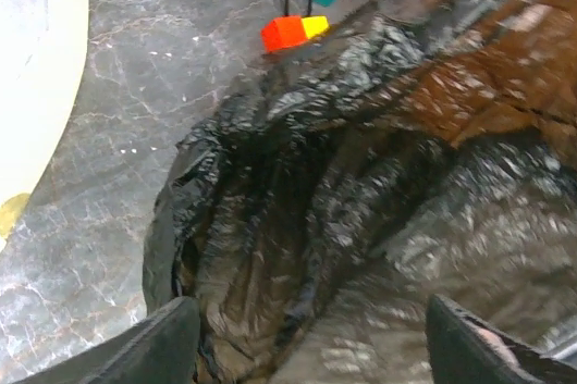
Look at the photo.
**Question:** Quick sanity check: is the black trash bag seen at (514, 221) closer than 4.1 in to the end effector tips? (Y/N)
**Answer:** N.

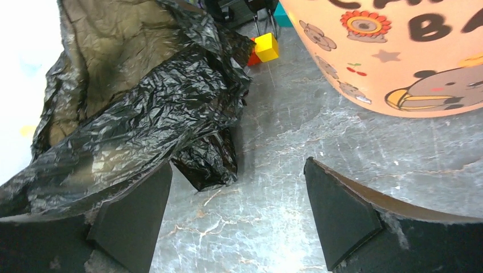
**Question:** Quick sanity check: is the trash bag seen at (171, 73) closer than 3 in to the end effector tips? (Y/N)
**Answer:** N.

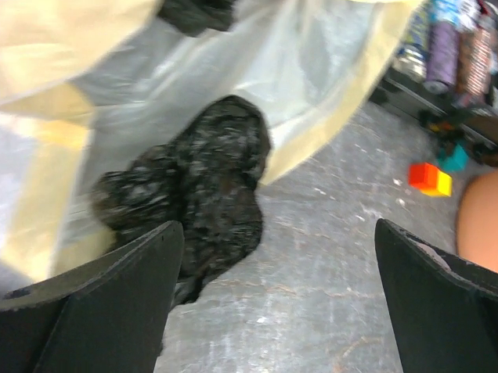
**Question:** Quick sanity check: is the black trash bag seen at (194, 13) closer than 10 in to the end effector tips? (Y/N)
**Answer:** Y.

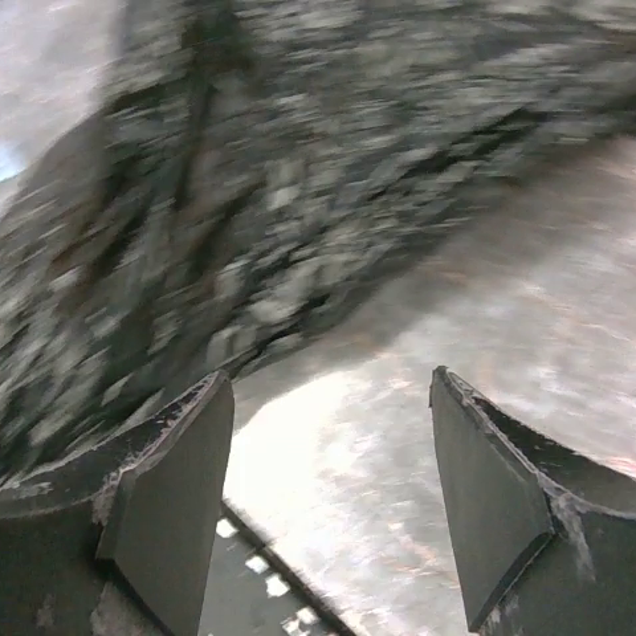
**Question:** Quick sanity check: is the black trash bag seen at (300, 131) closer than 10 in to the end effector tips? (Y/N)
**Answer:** Y.

